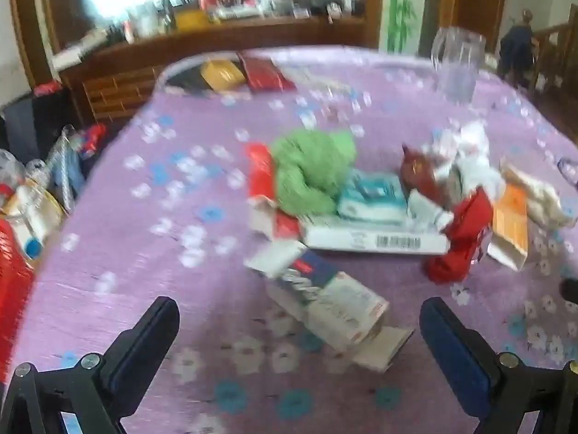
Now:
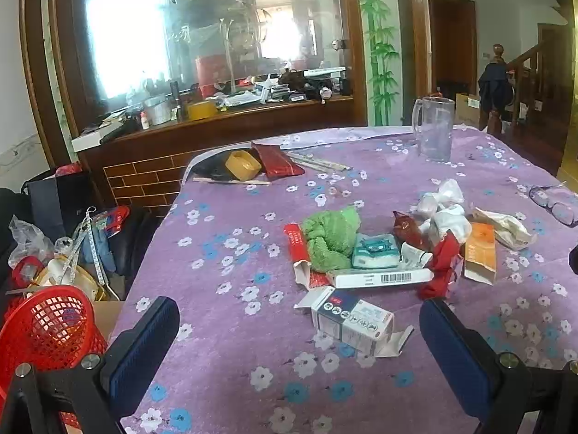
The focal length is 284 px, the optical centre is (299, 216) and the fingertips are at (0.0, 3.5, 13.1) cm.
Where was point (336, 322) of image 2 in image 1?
[300, 302]
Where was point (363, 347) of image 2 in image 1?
[335, 343]
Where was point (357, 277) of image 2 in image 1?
[342, 234]
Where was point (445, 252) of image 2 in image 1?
[471, 216]
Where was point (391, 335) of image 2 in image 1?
[380, 331]
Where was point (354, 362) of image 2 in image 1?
[319, 362]
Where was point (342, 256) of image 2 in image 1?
[324, 196]
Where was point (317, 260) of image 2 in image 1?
[287, 198]
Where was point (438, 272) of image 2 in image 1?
[457, 243]
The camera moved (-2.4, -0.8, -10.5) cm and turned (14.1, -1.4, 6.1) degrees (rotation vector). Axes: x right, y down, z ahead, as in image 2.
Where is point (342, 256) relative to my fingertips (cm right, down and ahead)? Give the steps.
Same point in image 1: (324, 196)
Lens distortion: small
Corrected for the turn = (324, 196) rotated by (-14.1, 1.4, -6.1) degrees = (333, 263)
Parallax in x = 333 − 342 = -9 px, too small to triangulate
Depth by eye ≈ 34.1 cm
Right of the camera = (x − centre x) × depth / focal length = (342 − 299) × 34.1 / 284 = 5.2 cm
Down from the camera = (y − centre y) × depth / focal length = (256 − 216) × 34.1 / 284 = 4.8 cm
From the fingertips = (right, down, depth) − fingertips = (5.2, 4.8, 34.1) − (0.0, 3.5, 13.1) = (5.2, 1.3, 21.0) cm
Between the fingers? no
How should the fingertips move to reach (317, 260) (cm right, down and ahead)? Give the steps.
Same point in image 1: (287, 198)
Lens distortion: small
Corrected for the turn = (287, 198) rotated by (-14.1, 1.4, -6.1) degrees = (296, 269)
Parallax in x = 296 − 317 = -21 px
Pixels from centre = 296 − 299 = -3 px
Depth = (focal length × move right − pixels from centre × move ahead) / parallax = (284 × (-2.4) − (-3) × (-10.5)) / (-21) = (-681.6 − 31.5) / (-21) = -713.1 / (-21) = 34.0 cm
Right of the camera = (x − centre x) × depth / focal length = (317 − 299) × 34.0 / 284 = 2.2 cm
Down from the camera = (y − centre y) × depth / focal length = (260 − 216) × 34.0 / 284 = 5.3 cm
From the fingertips = (right, down, depth) − fingertips = (2.2, 5.3, 34.0) − (0.0, 3.5, 13.1) = (2.2, 1.8, 20.9) cm
Between the fingers? no
